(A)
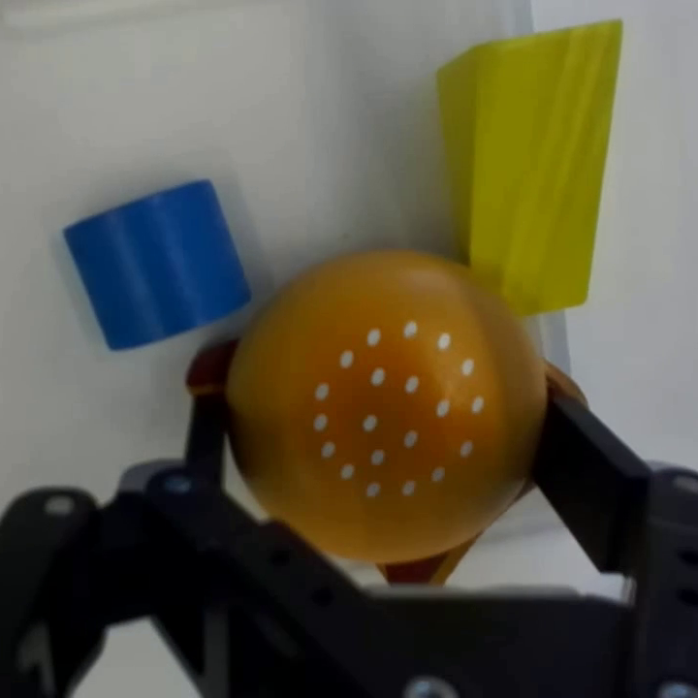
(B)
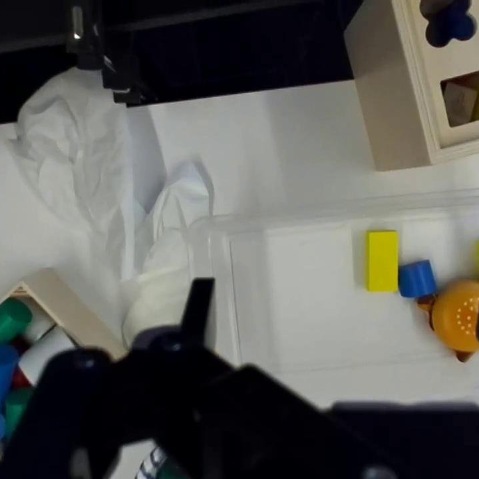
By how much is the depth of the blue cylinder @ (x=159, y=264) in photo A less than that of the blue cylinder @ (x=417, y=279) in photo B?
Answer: 13.0 inches
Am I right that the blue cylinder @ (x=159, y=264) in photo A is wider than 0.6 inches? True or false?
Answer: true
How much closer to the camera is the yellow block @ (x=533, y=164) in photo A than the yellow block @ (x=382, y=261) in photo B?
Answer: 13.3 inches
